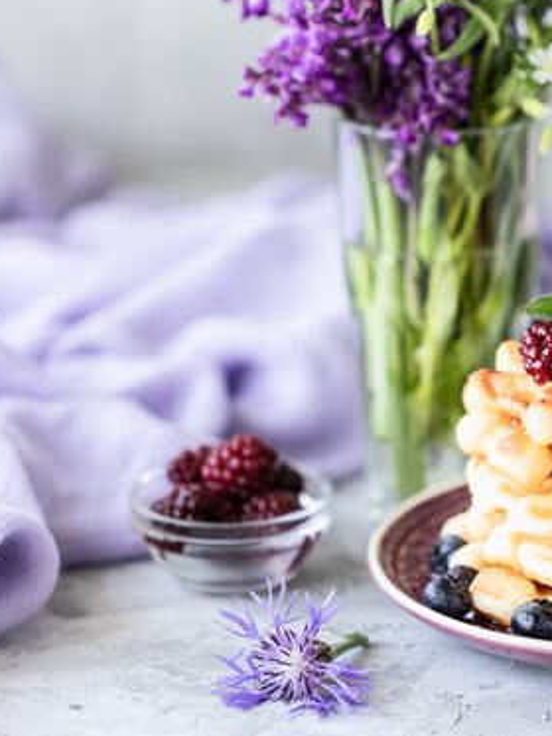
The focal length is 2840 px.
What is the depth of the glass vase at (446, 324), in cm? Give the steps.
Endpoints: (382, 129), (382, 507)
True size ≈ 13.0 cm
Size in pixels = 507 - 129 = 378 px
Distance from the camera = focal length · true size / size in pixels = 2840 · 13.0 / 378 = 97.7 cm
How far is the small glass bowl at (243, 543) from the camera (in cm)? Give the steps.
Endpoints: (133, 521), (331, 525)
True size ≈ 6.5 cm
Size in pixels = √((331 - 133)² + (525 - 521)²) = 198 px
Distance from the camera = focal length · true size / size in pixels = 2840 · 6.5 / 198 = 93.2 cm
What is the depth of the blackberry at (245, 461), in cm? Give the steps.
Endpoints: (201, 465), (280, 465)
True size ≈ 2.6 cm
Size in pixels = 280 - 201 = 79 px
Distance from the camera = focal length · true size / size in pixels = 2840 · 2.6 / 79 = 93.5 cm
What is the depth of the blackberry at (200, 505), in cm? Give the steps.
Endpoints: (157, 501), (237, 511)
True size ≈ 2.7 cm
Size in pixels = √((237 - 157)² + (511 - 501)²) = 81 px
Distance from the camera = focal length · true size / size in pixels = 2840 · 2.7 / 81 = 94.7 cm
